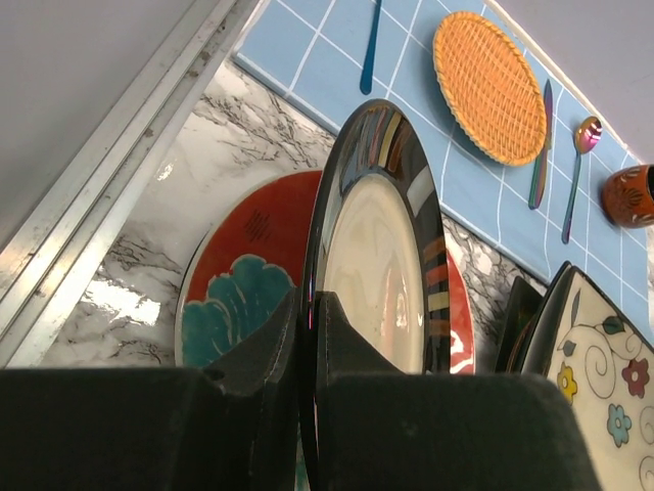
Point 212,121 closer than 20 cm to the lens?
No
Need the closer of point 606,326 and point 59,346 to the camera.
Point 59,346
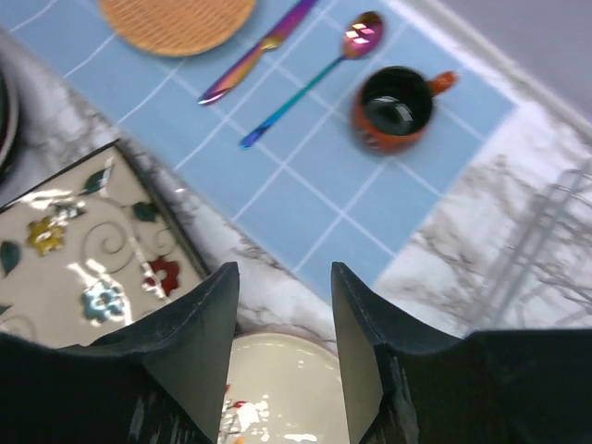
Point 87,67 closer than 20 cm to the lens?
No
Need the closer of point 145,53 and point 354,294 to the camera.
Point 354,294
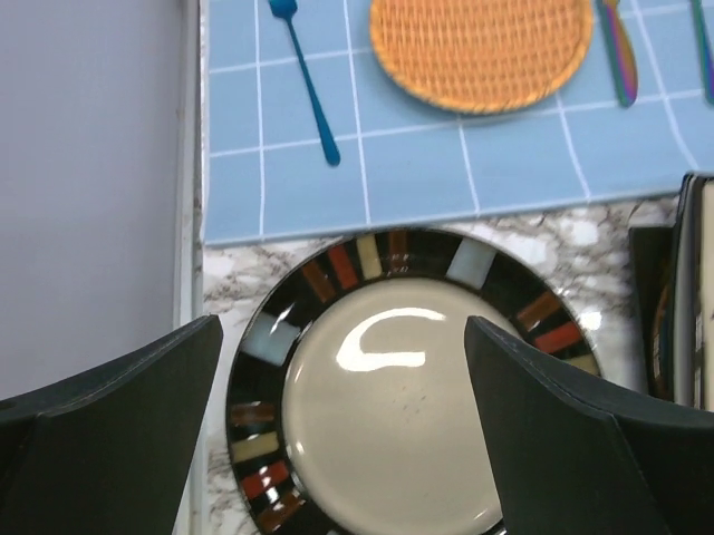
Point 455,404 closer than 10 cm to the lens?
No
Need the closer of point 363,373 and point 579,132 to the camera.
Point 363,373
